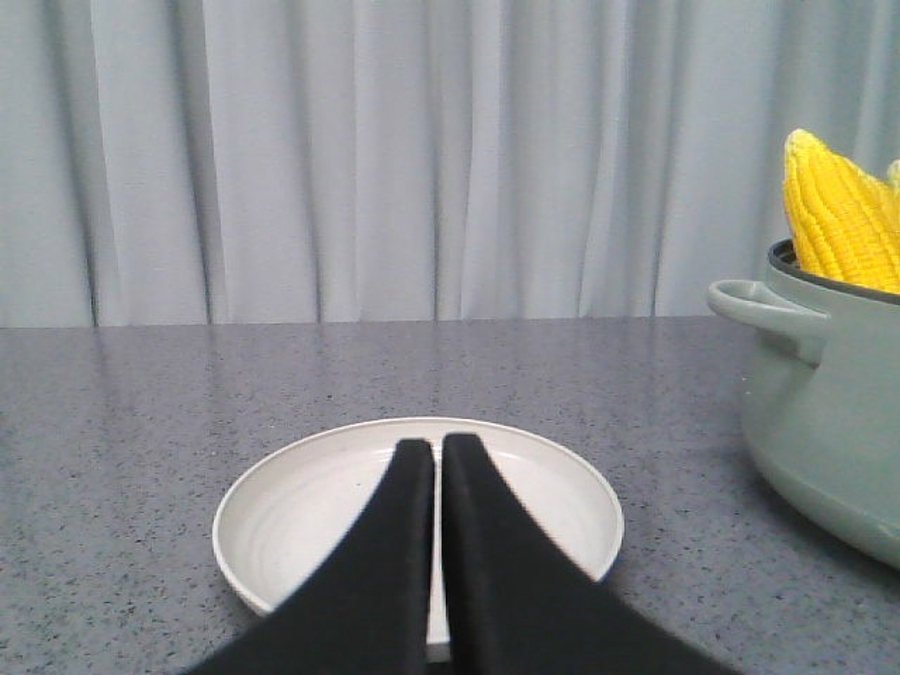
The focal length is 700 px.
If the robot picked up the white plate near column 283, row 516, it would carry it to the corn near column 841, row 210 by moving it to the right in the frame.
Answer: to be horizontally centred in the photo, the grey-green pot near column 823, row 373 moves left.
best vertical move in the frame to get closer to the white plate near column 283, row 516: down
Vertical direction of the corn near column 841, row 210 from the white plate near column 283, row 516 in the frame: up
